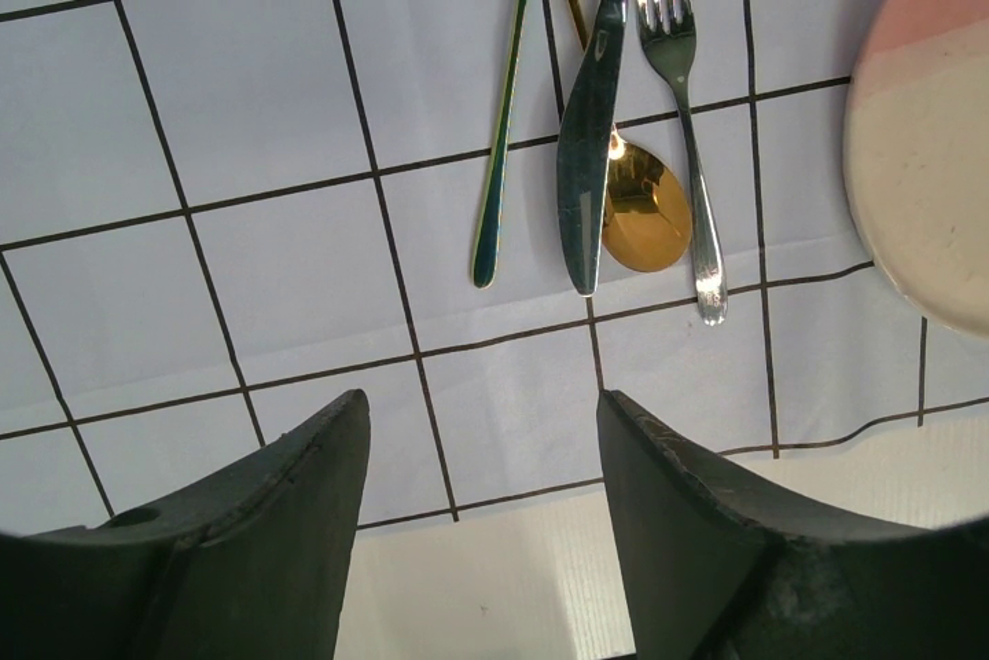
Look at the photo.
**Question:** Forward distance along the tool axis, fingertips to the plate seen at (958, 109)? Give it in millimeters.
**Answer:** 151 mm

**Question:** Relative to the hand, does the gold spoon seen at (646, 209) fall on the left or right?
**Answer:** right

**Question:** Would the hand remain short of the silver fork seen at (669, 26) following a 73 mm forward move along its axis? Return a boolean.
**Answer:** true

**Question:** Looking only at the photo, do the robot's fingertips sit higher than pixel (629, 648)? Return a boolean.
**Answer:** true

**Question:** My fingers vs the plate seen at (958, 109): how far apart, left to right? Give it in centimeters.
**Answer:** 20.3 cm to the right

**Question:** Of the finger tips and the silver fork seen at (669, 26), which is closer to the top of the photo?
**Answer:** the silver fork seen at (669, 26)

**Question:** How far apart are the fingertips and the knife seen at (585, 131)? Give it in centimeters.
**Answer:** 13.9 cm

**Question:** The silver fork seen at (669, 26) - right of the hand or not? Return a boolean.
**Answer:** true

